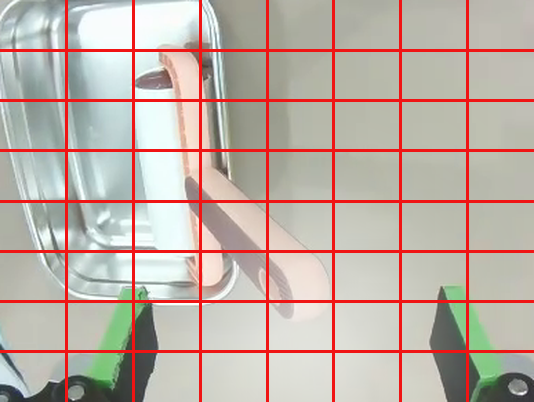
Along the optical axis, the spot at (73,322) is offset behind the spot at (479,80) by 112 mm.
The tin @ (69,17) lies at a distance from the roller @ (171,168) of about 116 mm.
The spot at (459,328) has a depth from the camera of 115 mm.
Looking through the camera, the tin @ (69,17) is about 273 mm away.
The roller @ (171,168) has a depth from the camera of 262 mm.
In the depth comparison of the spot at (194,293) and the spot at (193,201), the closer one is the spot at (193,201).
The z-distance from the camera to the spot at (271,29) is 271 mm.
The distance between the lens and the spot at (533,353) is 355 mm.
